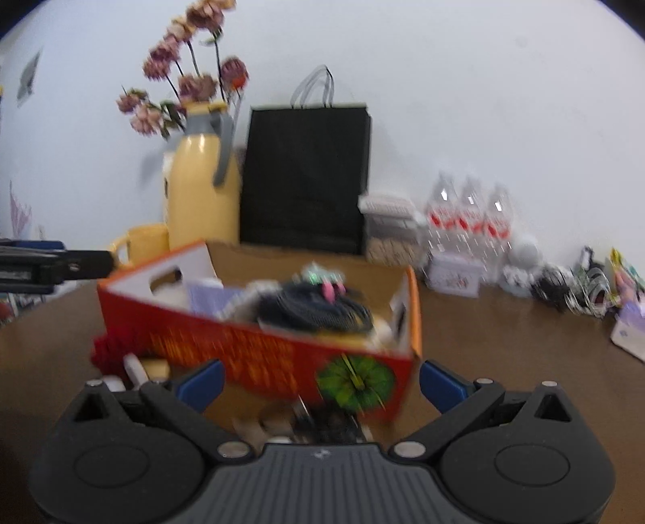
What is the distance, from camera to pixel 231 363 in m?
0.240

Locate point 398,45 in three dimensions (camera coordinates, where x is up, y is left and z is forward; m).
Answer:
(0.556, -0.170, 0.493)

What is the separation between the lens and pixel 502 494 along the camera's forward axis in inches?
1.44

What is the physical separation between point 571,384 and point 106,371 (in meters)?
0.521

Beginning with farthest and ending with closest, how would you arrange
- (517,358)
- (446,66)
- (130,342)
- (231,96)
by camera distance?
(446,66), (231,96), (517,358), (130,342)

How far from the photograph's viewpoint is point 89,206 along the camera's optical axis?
879 millimetres

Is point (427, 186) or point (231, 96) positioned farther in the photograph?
point (427, 186)

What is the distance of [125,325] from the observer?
0.266 m

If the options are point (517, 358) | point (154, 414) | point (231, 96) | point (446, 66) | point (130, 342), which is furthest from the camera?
point (446, 66)

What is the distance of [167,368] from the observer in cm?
25.2

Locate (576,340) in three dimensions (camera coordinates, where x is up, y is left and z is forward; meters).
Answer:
(-0.084, -0.427, 0.366)

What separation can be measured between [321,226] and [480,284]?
36.3cm

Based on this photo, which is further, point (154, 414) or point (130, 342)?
point (130, 342)

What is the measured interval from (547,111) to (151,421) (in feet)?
2.694

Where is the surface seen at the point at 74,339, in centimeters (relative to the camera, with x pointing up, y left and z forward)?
(-6.2, 31.5, 27.8)

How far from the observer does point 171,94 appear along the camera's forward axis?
0.658 metres

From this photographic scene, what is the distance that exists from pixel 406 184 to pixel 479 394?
2.010 ft

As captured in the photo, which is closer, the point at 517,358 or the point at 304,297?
the point at 304,297

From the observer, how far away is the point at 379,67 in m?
0.527

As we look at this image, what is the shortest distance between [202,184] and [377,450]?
0.505m

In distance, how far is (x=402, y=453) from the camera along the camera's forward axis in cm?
5.5

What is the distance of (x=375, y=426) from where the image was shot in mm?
224

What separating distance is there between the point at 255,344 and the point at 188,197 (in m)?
0.363
